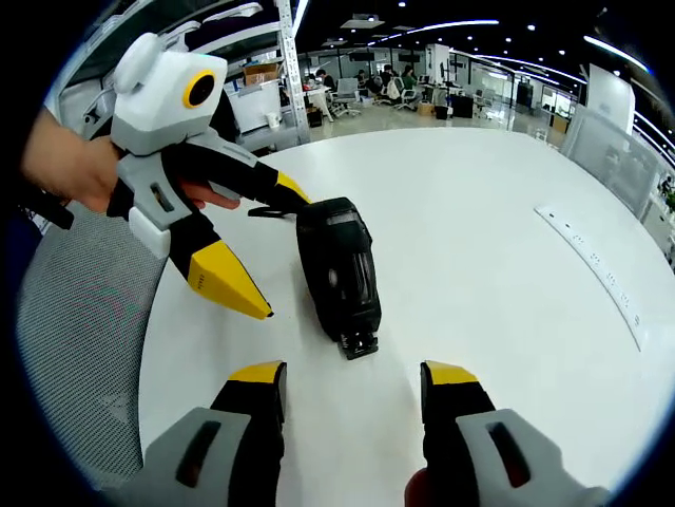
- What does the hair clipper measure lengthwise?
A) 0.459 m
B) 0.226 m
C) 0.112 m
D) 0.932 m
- C) 0.112 m
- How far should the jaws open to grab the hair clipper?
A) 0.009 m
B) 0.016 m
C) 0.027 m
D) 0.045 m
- D) 0.045 m
